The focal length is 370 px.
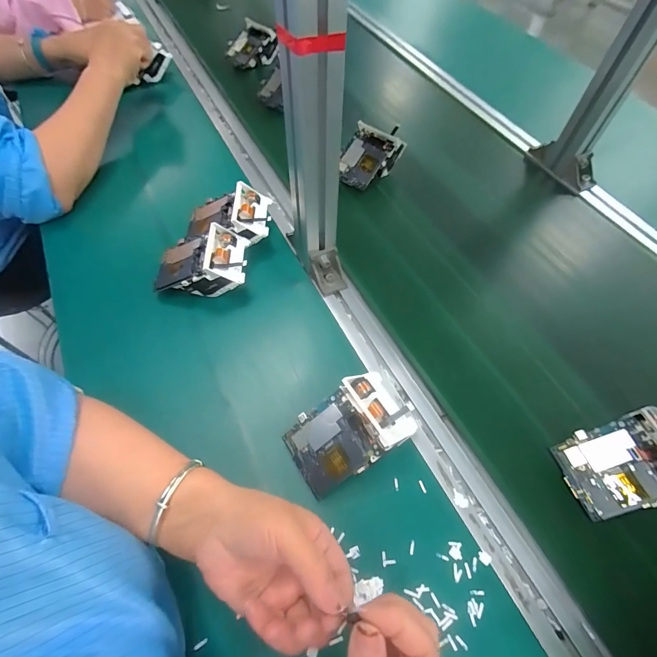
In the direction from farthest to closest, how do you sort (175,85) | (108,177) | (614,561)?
(175,85), (108,177), (614,561)

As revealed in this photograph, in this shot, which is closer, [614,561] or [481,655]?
[481,655]

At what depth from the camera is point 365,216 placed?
1.783ft

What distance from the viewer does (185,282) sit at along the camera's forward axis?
16.94 inches

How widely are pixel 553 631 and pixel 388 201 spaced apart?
53.3 centimetres

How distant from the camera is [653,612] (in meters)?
0.33

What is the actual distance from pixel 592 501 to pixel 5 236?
91.5cm

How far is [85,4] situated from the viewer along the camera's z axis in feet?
2.81

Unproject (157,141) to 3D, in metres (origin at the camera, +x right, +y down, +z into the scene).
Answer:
(-0.288, -0.315, 0.618)

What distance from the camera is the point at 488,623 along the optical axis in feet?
0.99

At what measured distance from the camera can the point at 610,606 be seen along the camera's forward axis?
342 mm

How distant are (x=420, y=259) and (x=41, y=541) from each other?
455 mm

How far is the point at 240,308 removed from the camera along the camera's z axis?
17.94 inches

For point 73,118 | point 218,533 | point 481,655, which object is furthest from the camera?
point 73,118

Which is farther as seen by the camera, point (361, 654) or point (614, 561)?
point (614, 561)

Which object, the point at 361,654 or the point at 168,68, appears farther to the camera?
the point at 168,68

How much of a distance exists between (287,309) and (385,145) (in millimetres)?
302

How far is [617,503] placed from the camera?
0.33m

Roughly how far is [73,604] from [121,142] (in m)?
0.65

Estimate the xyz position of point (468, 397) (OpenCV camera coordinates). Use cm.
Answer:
(16.3, 8.1, 42.6)

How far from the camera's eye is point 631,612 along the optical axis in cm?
33.5

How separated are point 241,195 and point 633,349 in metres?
0.67

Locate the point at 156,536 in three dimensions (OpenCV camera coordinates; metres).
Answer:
(-0.123, 0.150, 0.263)
